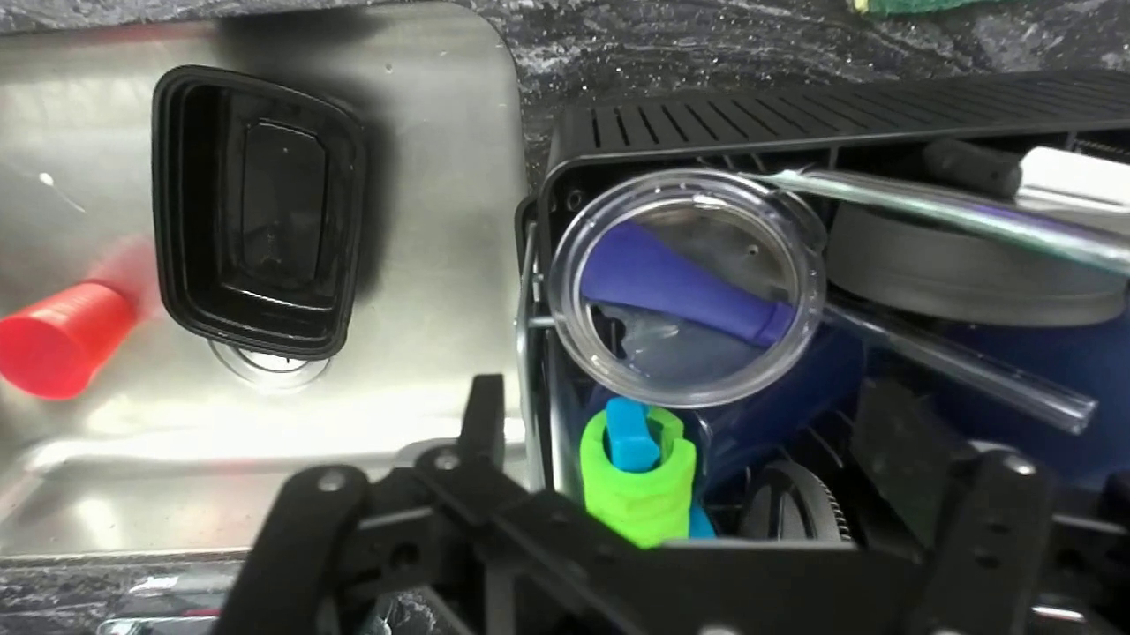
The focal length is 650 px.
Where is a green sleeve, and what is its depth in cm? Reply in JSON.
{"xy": [639, 495], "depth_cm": 19.5}
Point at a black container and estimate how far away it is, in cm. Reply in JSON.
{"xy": [283, 212], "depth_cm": 54.4}
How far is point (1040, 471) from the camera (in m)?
0.114
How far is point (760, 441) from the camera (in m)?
0.250
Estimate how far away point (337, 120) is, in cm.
46.3
